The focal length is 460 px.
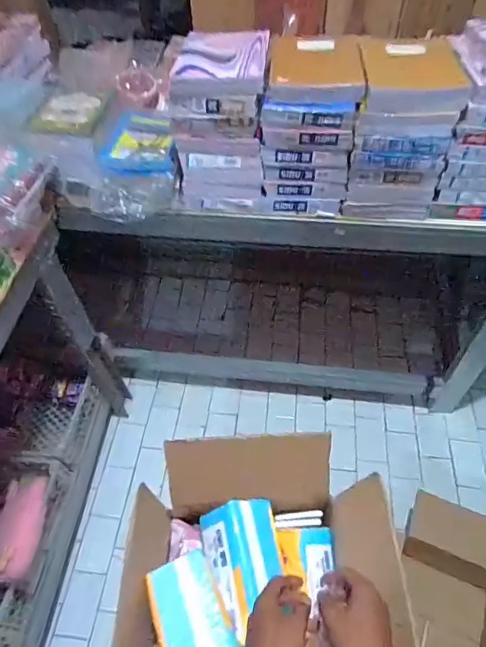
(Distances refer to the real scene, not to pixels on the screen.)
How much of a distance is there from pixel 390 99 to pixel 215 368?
1079mm

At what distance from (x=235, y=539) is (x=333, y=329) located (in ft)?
3.819

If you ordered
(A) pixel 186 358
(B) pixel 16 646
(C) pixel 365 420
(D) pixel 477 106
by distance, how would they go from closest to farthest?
(D) pixel 477 106 < (B) pixel 16 646 < (C) pixel 365 420 < (A) pixel 186 358

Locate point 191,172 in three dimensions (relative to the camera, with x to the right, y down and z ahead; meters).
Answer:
(-0.102, -0.297, 0.894)

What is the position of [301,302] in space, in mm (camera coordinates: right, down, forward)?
(228, -82, 1757)

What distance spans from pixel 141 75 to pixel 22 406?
99.5cm

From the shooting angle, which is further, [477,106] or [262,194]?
[262,194]

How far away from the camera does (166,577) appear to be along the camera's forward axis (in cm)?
59.7

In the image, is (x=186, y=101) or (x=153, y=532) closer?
(x=153, y=532)

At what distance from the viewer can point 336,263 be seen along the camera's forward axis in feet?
5.570

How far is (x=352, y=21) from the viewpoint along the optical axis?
4.055ft

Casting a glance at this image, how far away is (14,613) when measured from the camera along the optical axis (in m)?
1.024

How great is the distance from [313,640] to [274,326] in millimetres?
1199

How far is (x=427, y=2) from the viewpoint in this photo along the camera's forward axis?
3.837ft

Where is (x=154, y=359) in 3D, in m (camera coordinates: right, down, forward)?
(-0.314, 0.127, 1.625)

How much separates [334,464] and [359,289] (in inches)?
25.25

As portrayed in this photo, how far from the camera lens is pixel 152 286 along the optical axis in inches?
70.50

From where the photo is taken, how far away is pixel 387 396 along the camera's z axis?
60.16 inches

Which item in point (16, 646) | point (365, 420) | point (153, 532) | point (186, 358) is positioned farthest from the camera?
point (186, 358)

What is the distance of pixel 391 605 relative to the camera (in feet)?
4.147

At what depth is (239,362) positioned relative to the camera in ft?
5.416

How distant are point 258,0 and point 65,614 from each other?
1.712 metres

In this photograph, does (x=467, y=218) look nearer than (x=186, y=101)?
No
